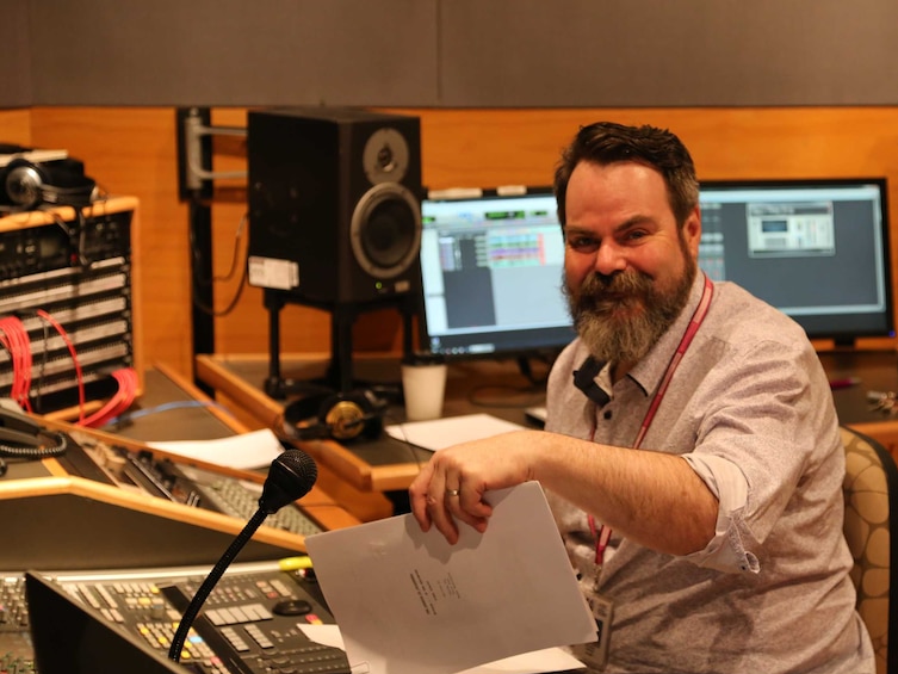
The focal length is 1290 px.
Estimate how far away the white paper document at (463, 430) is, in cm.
262.9
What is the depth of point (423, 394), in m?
2.736
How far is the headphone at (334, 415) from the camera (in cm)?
256.6
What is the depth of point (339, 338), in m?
2.865
